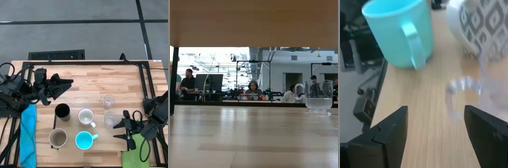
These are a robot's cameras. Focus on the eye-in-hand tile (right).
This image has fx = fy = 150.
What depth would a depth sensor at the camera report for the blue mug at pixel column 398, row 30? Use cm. 17.5cm
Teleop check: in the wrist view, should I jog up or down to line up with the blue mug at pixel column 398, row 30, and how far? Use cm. up by 5.3cm
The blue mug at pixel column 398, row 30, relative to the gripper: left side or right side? left
